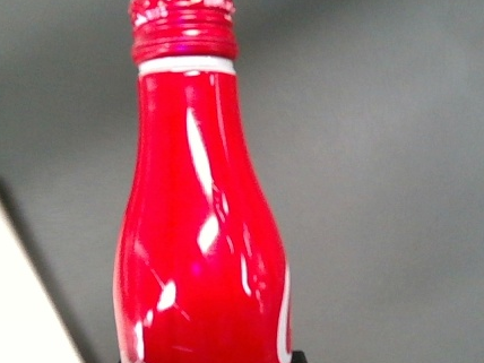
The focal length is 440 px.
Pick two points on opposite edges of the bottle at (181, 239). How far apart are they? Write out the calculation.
Physical size ≈ 4.3 cm
Edges: (118, 241), (279, 236)
Size in the image = √((279 - 118)² + (241 - 236)²) = 161 px
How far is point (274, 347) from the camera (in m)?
0.12
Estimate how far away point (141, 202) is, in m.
0.11
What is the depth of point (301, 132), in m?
0.37
